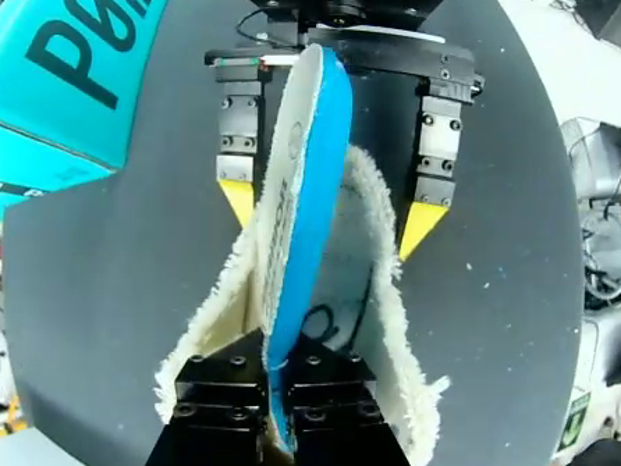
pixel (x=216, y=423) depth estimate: 6.3 centimeters.
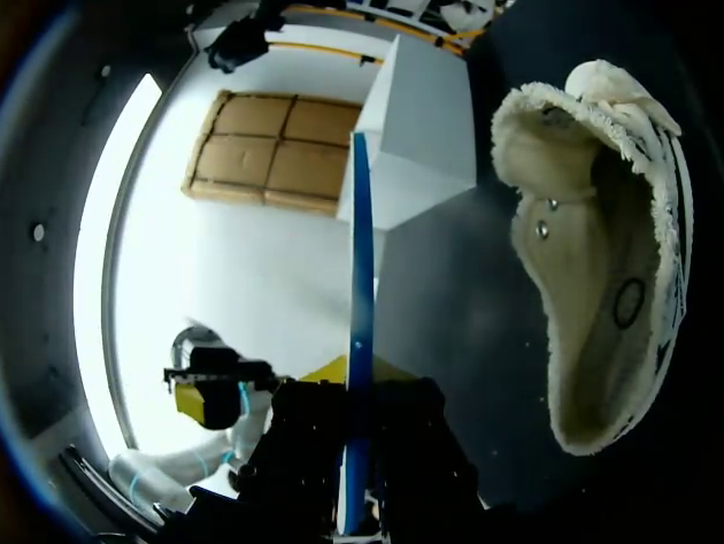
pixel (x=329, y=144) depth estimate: 132.0 centimeters.
